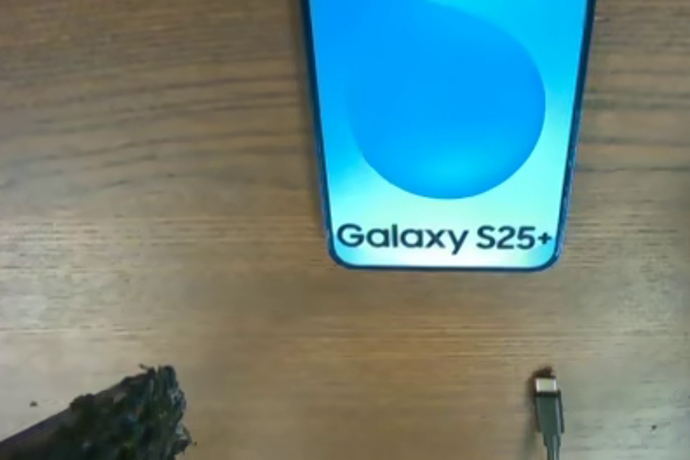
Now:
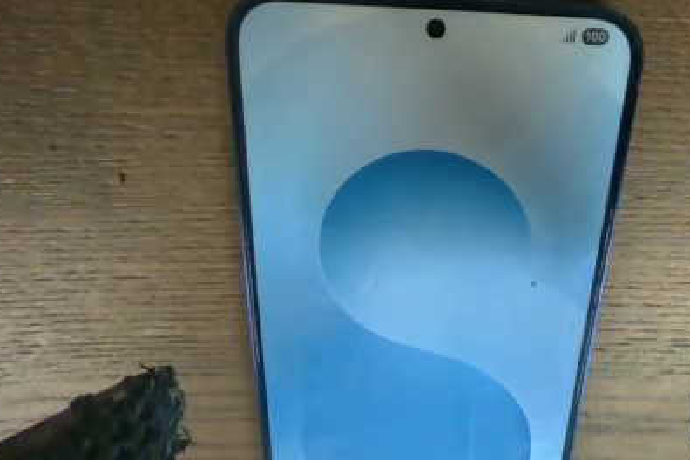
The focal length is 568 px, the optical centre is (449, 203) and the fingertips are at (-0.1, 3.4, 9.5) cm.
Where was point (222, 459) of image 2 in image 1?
[276, 146]
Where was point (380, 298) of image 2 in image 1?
out of view
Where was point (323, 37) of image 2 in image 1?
out of view
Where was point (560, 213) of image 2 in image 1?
out of view
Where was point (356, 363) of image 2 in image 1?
[392, 25]
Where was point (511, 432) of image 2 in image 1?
[525, 93]
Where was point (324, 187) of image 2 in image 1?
out of view
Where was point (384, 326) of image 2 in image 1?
out of view
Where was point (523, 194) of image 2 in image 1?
out of view
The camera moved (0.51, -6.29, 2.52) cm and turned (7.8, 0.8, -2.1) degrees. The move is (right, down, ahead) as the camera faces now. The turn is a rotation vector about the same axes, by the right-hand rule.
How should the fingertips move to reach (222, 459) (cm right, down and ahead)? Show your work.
Same point in image 1: (276, 146)
Lens distortion: small
Corrected for the turn = (276, 146) rotated by (-7.8, -0.8, 2.1) degrees = (269, 217)
Shift in y = 217 − 459 = -242 px
Pixels from centre = 217 − 203 = 14 px
Depth = (focal length × move down − pixels from centre × move ahead) ÷ shift = (568 × (-6.29) − 14 × 2.52) ÷ (-242) = (-3572.72 − 35.28) ÷ (-242) = -3608 ÷ (-242) = 14.9 cm
Right of the camera = (x − centre x) × depth ÷ focal length = (222 − 449) × 14.9 ÷ 568 = -6.0 cm
Down from the camera = (y − centre y) × depth ÷ focal length = (459 − 203) × 14.9 ÷ 568 = 6.7 cm
Offset = (right, down, depth) − fingertips = (-6.0, 6.7, 14.9) − (-0.1, 3.4, 9.5) = (-5.9, 3.3, 5.4) cm
Is that point where the fingertips would close? no
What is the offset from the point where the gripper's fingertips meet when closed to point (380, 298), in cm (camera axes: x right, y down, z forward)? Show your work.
Same point in image 1: out of view, so can't triangulate
Estimated depth ≈ 12.1 cm
Right of the camera = (x − centre x) × depth ÷ focal length = (380 − 449) × 12.1 ÷ 568 = -1.5 cm
Down from the camera = (y − centre y) × depth ÷ focal length = (298 − 203) × 12.1 ÷ 568 = 2.0 cm
Offset = (right, down, depth) − fingertips = (-1.5, 2.0, 12.1) − (-0.1, 3.4, 9.5) = (-1.4, -1.4, 2.6) cm
Is that point where the fingertips would close? no
